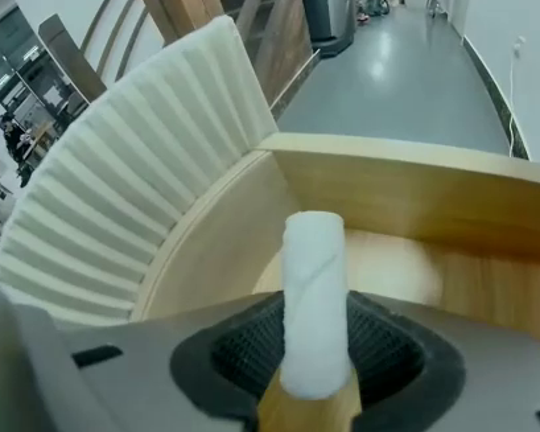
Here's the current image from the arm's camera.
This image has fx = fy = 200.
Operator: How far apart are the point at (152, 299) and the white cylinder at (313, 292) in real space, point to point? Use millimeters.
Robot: roughly 88 millimeters
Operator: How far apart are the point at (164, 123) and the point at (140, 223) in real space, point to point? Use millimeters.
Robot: roughly 52 millimeters
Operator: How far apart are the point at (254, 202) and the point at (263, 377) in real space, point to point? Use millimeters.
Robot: roughly 102 millimeters
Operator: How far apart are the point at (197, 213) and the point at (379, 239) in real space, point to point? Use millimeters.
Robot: roughly 148 millimeters
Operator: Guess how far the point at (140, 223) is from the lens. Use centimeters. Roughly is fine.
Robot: I'd say 10 centimeters.
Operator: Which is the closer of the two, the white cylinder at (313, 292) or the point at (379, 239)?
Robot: The white cylinder at (313, 292) is closer to the camera.
